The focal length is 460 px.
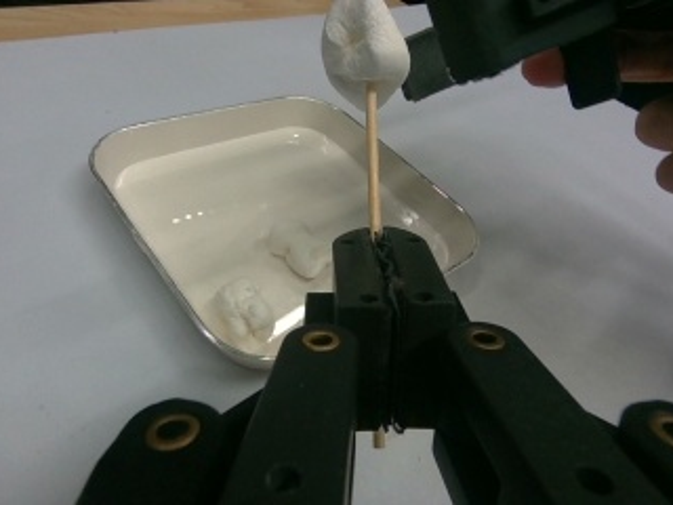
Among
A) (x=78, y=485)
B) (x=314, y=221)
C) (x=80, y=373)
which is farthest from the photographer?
(x=314, y=221)

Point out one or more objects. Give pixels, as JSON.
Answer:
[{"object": "skewer", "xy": [373, 158]}]

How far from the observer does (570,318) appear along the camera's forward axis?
235mm

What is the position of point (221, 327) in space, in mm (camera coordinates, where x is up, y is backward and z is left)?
(-29, -180, 45)

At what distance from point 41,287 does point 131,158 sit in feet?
0.268

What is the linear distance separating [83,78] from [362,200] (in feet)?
0.626

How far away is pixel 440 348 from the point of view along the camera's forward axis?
0.255 feet

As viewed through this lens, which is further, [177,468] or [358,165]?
[358,165]

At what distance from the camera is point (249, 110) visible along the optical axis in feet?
0.881

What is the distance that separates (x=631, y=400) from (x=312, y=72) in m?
0.299

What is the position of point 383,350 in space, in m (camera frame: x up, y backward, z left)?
(-0.017, -0.081, -0.008)

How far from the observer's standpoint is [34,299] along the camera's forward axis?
174 millimetres

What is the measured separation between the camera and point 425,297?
83 millimetres

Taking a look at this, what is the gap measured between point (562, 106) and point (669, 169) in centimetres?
27.9

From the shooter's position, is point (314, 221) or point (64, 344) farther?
point (314, 221)

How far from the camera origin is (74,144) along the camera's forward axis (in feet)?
0.783

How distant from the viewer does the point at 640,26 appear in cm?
17.6

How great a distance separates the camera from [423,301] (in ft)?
0.264
